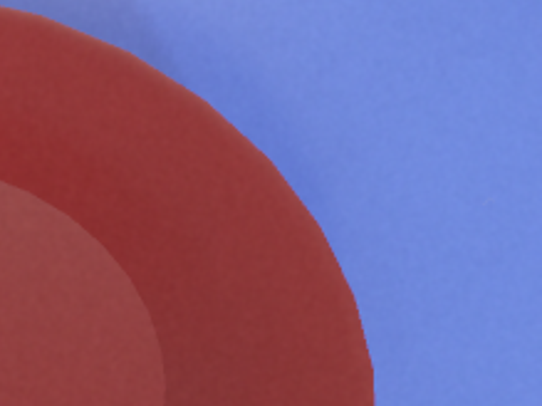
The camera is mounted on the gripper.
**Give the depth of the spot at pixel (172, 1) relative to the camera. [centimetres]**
~23.0 cm

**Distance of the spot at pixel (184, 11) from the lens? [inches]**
~9.1 in

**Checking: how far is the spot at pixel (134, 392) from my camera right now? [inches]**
~10.0 in

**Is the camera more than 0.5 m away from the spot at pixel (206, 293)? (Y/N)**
N

